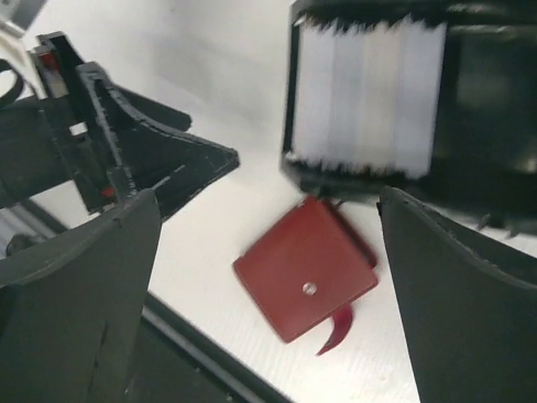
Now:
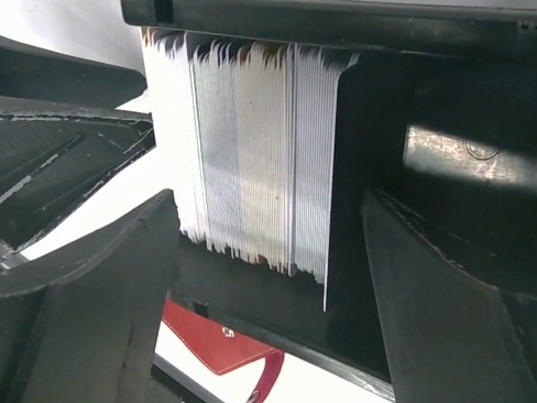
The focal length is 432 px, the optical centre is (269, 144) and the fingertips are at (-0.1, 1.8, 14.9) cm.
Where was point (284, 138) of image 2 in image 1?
[394, 77]
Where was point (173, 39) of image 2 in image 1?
[325, 23]
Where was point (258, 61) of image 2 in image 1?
[381, 30]
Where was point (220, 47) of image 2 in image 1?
[358, 24]
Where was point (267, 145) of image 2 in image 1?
[382, 83]
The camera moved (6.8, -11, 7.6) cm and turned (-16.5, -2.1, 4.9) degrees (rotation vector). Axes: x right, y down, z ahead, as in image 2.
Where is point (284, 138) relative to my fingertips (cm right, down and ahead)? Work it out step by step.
In image 1: (394, 77)
Lens distortion: small
Without the rotation = (394, 77) rotated by (16.5, 2.1, -4.9) degrees = (412, -75)
Disparity in y = -75 − 138 = -213 px
Pixels from centre = -75 − 144 = -219 px
Depth = (focal length × move down − pixels from centre × move ahead) ÷ disparity = (432 × (-11) − (-219) × 7.6) ÷ (-213) = (-4752 − (-1664.4)) ÷ (-213) = -3087.6 ÷ (-213) = 14.5 cm
Right of the camera = (x − centre x) × depth ÷ focal length = (284 − 269) × 14.5 ÷ 432 = 0.5 cm
Down from the camera = (y − centre y) × depth ÷ focal length = (138 − 144) × 14.5 ÷ 432 = -0.2 cm
Offset = (right, down, depth) − fingertips = (0.5, -0.2, 14.5) − (-0.1, 1.8, 14.9) = (0.6, -2.0, -0.4) cm
Would the fingertips close on that exact spot? maybe
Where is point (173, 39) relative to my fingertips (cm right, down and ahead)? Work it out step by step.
In image 1: (325, 23)
Lens distortion: small
Without the rotation = (325, 23) rotated by (16.5, 2.1, -4.9) degrees = (332, -135)
Disparity in y = -135 − 39 = -174 px
Pixels from centre = -135 − 144 = -279 px
Depth = (focal length × move down − pixels from centre × move ahead) ÷ disparity = (432 × (-11) − (-279) × 7.6) ÷ (-174) = (-4752 − (-2120.4)) ÷ (-174) = -2631.6 ÷ (-174) = 15.1 cm
Right of the camera = (x − centre x) × depth ÷ focal length = (173 − 269) × 15.1 ÷ 432 = -3.4 cm
Down from the camera = (y − centre y) × depth ÷ focal length = (39 − 144) × 15.1 ÷ 432 = -3.7 cm
Offset = (right, down, depth) − fingertips = (-3.4, -3.7, 15.1) − (-0.1, 1.8, 14.9) = (-3.3, -5.5, 0.2) cm
Would the fingertips close on that exact spot? no
